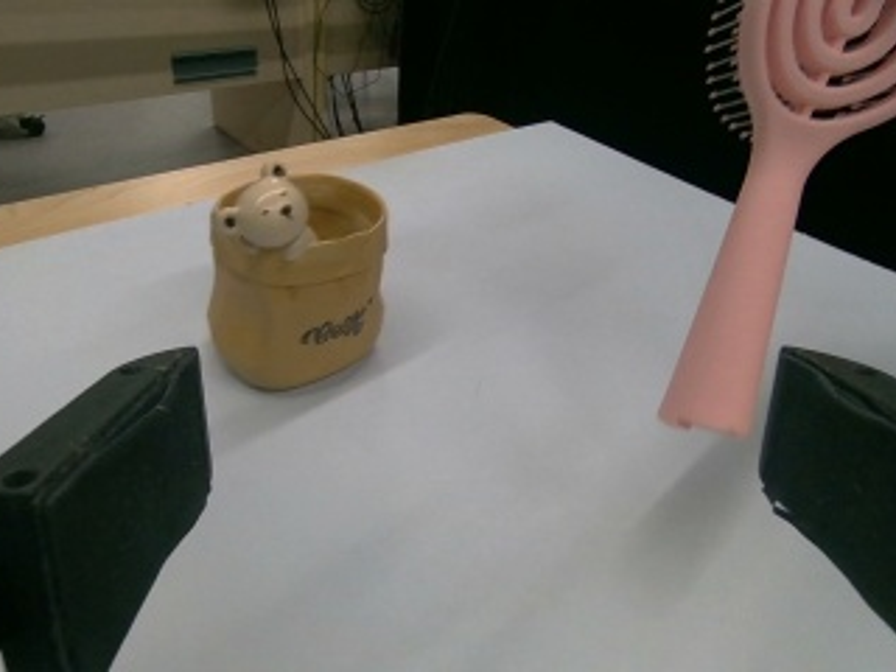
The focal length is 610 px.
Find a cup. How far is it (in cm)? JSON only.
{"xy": [303, 295], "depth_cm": 25.8}
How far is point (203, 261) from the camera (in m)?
0.368
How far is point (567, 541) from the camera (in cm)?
24.3
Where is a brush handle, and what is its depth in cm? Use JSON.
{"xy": [732, 320], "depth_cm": 20.4}
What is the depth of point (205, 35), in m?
1.388
